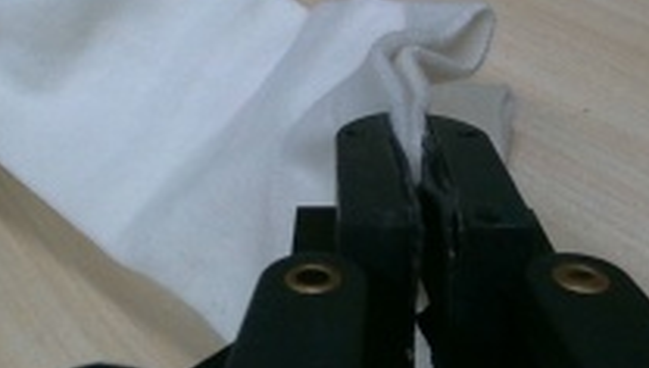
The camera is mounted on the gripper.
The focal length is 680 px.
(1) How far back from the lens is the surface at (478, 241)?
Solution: 7.4 cm
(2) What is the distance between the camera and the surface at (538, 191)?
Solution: 16.0 cm
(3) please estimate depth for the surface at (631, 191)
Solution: 15.5 cm
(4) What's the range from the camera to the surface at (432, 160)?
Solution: 9.3 cm
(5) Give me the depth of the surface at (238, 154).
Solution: 16.1 cm
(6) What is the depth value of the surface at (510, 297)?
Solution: 7.5 cm
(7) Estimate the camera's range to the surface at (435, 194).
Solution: 8.8 cm
